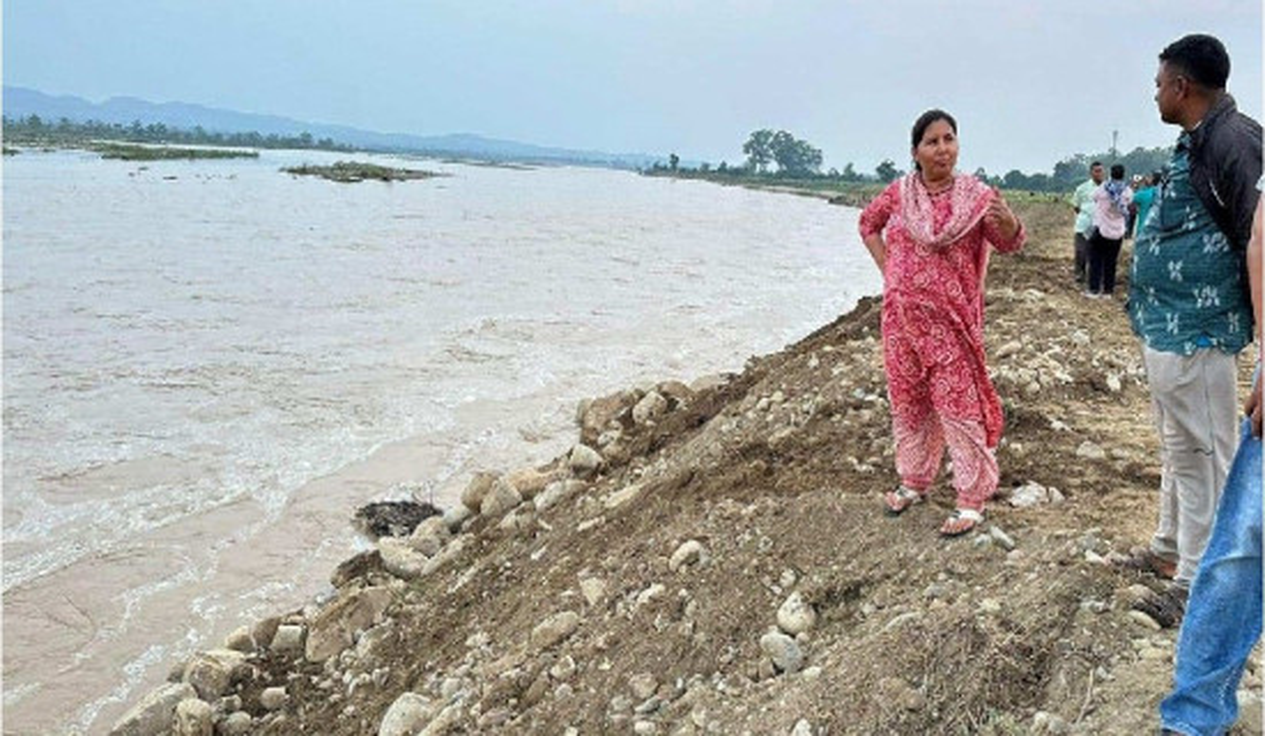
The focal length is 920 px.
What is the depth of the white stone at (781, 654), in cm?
322.9
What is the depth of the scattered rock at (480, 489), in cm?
649.6
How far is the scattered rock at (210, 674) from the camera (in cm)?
452.7
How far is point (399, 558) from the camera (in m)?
5.68
